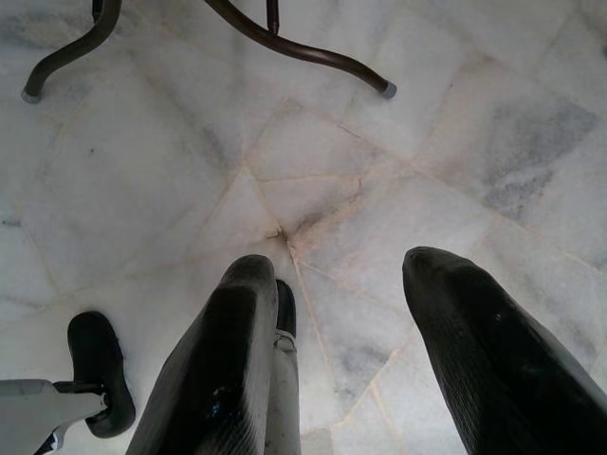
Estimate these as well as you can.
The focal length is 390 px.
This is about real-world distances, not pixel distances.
the spot at pixel (519, 19) to the spot at pixel (445, 238) straight line - 46.0 centimetres
sensor-to-spot at pixel (519, 19) distance - 73.6 centimetres
3D dist the spot at pixel (213, 188) to the spot at pixel (571, 151) - 64.3 centimetres
the spot at pixel (294, 124) depth from viewpoint - 67.5 centimetres
distance from the spot at pixel (212, 67) to the spot at pixel (294, 124) - 18.2 centimetres
